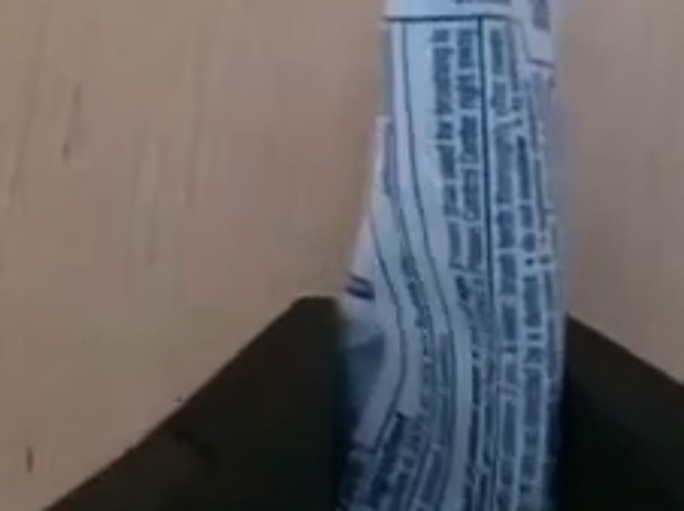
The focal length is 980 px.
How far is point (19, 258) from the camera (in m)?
0.106
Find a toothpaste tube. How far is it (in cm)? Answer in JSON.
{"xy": [452, 306], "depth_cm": 8.2}
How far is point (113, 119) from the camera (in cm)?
10.7
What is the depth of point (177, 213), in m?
0.106
